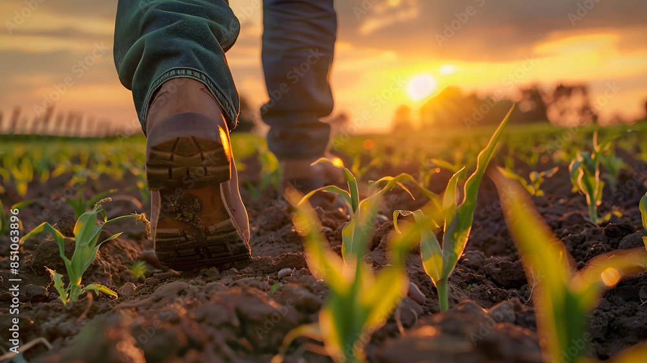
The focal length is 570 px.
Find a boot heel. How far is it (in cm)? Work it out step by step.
Pixel: (187, 153)
Edges: (146, 160), (230, 146)
Apparent size = sqrt((230 - 146)^2 + (160 - 146)^2) = 85 px
Physical size: about 8.6 cm
Depth = focal length * physical size / apparent size = 570 * 8.6 / 85 = 57.7 cm
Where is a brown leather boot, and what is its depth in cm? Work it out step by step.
Pixel: (193, 179)
Edges: (178, 78), (205, 266)
Apparent size = sqrt((205 - 178)^2 + (266 - 78)^2) = 190 px
Physical size: about 20.5 cm
Depth = focal length * physical size / apparent size = 570 * 20.5 / 190 = 61.5 cm
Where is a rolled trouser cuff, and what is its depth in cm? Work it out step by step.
Pixel: (200, 77)
Edges: (149, 87), (237, 100)
Apparent size = sqrt((237 - 149)^2 + (100 - 87)^2) = 89 px
Physical size: about 10.2 cm
Depth = focal length * physical size / apparent size = 570 * 10.2 / 89 = 65.3 cm
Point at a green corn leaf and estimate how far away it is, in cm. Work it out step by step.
Pixel: (468, 206)
Edges: (442, 275), (512, 105)
Apparent size = sqrt((512 - 442)^2 + (275 - 105)^2) = 184 px
Physical size: about 15.9 cm
Depth = focal length * physical size / apparent size = 570 * 15.9 / 184 = 49.3 cm
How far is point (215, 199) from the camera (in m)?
0.620
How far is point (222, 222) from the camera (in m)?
0.629
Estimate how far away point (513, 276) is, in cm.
69.3
